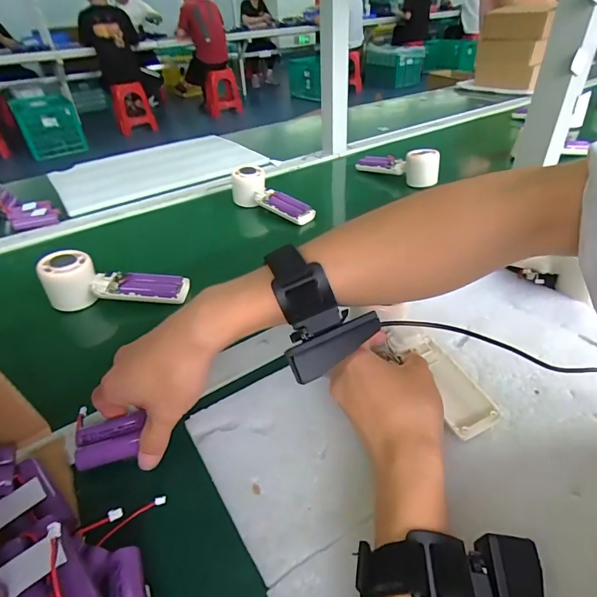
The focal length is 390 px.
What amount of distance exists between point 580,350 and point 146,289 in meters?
0.459

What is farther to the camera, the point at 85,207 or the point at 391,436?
the point at 85,207

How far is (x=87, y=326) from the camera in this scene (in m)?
0.497

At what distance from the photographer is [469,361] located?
0.366m

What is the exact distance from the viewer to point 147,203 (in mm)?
699

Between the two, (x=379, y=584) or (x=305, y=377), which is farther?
(x=305, y=377)

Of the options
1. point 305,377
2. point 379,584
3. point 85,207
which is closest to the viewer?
point 379,584

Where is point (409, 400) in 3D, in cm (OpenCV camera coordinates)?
(7.0, 6.4, 24.8)

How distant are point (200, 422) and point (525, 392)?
276 mm

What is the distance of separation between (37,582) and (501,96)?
151.5cm

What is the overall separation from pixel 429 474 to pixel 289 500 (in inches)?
4.14

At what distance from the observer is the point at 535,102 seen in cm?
48.7

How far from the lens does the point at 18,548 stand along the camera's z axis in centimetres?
22.4

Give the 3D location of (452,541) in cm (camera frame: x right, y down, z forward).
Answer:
(7.6, 12.0, 19.3)

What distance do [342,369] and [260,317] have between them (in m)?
0.081

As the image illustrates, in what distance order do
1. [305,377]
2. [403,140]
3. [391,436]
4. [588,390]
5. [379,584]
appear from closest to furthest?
[379,584], [391,436], [305,377], [588,390], [403,140]

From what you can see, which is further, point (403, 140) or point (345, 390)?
point (403, 140)

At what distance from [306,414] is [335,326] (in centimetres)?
9.1

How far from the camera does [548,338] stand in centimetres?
38.5

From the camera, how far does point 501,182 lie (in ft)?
0.842

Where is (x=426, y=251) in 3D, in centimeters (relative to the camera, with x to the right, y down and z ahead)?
(8.0, -3.0, 24.6)

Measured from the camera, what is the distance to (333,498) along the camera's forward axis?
27.1cm

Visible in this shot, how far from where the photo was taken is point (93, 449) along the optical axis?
304mm
